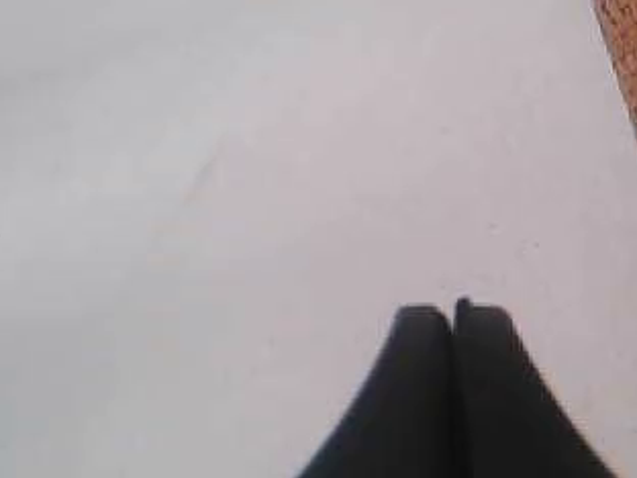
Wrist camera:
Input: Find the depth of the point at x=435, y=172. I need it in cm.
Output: 39.9 centimetres
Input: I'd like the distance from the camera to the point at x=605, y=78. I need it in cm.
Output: 41.9 centimetres
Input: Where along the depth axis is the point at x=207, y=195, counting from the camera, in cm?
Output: 43.3 centimetres
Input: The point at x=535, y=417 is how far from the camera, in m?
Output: 0.090 metres
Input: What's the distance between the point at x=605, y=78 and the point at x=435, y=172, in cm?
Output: 9.0 centimetres
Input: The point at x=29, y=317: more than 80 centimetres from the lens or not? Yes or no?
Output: no
